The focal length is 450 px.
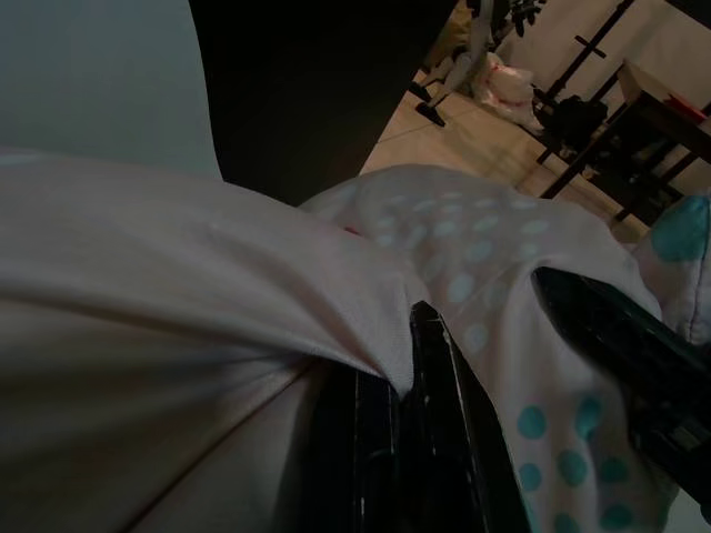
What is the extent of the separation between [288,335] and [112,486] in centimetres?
4.8

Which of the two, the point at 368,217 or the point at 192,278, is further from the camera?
the point at 368,217

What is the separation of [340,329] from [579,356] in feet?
0.339

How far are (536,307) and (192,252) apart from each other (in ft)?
0.397

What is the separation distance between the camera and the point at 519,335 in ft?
0.498

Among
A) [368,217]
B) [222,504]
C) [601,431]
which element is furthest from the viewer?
[368,217]

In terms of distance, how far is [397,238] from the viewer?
8.61 inches

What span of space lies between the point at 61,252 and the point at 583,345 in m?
0.150

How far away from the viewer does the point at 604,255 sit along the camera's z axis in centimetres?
18.3

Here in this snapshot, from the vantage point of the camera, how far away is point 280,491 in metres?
0.075

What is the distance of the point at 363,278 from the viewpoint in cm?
9.2

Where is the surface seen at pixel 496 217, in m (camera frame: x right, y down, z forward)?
(0.075, -0.026, 0.246)

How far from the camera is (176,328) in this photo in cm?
8.1

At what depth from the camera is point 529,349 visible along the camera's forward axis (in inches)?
5.90

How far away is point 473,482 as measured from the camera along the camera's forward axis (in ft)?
0.213

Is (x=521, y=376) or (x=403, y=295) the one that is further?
(x=521, y=376)

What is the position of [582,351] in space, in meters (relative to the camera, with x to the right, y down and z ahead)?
(0.075, 0.029, 0.151)

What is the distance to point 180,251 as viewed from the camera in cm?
8.4

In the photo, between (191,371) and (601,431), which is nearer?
(191,371)

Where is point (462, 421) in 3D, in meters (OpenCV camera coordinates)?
(0.016, 0.024, 0.071)

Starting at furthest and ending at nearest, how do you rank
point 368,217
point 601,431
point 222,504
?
point 368,217 → point 601,431 → point 222,504

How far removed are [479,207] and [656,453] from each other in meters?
0.153
